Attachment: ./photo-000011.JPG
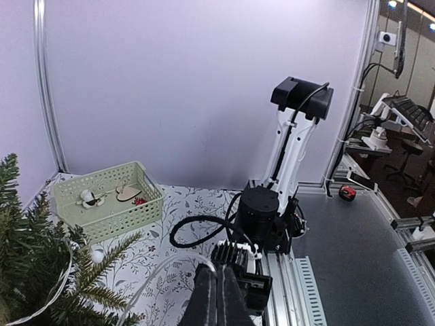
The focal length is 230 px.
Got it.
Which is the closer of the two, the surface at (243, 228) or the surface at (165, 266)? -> The nearer one is the surface at (243, 228).
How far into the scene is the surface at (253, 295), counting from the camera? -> It's 25.9 cm away.
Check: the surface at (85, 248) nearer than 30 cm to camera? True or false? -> True
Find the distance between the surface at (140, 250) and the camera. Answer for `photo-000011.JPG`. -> 51.6 cm from the camera.
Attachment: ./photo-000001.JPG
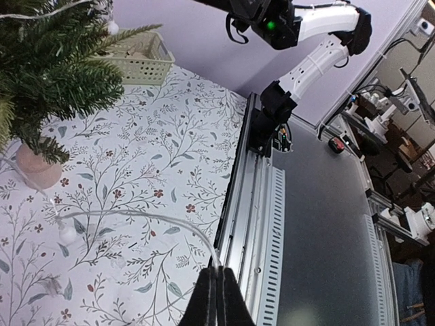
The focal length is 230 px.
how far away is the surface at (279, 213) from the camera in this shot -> Close to 48.2 cm.
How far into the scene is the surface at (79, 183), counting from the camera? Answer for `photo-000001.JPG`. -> Maybe 34.6 cm.
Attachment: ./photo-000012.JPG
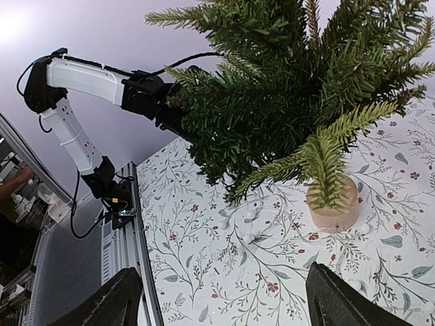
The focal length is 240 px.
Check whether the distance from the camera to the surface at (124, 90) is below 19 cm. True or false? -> False
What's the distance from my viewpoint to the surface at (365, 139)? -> Its depth is about 39.5 cm.
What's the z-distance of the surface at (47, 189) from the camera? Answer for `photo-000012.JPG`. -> About 74.0 cm.
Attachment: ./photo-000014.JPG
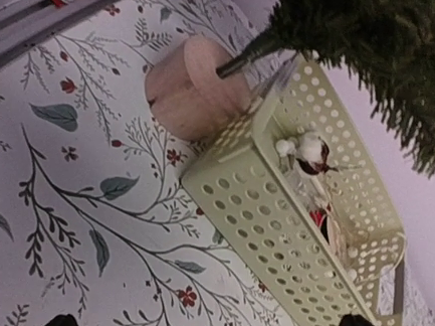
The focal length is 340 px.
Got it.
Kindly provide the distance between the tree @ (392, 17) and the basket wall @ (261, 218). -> It's about 15.6 cm.
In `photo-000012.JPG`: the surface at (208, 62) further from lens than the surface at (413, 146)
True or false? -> True
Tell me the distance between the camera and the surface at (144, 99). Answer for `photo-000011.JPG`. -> 67.1 cm from the camera.
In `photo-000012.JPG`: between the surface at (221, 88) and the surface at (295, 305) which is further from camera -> The surface at (295, 305) is more distant.
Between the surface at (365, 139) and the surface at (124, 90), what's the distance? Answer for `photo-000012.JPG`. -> Looks like 46.2 cm.
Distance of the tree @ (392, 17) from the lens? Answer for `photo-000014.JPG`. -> Approximately 13.3 cm.
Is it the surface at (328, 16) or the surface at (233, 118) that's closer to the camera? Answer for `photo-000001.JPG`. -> Pretty sure it's the surface at (328, 16).
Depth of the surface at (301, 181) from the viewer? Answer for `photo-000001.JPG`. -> It's roughly 58.6 cm from the lens.
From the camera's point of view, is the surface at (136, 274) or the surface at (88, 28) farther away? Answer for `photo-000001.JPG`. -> I think the surface at (136, 274).
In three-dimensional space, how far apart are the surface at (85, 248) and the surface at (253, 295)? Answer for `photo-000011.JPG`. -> Looks like 21.3 cm.
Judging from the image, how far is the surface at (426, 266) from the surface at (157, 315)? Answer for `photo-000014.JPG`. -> Close to 77.5 cm.
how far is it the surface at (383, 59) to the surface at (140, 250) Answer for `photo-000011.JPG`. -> Close to 383.0 cm.
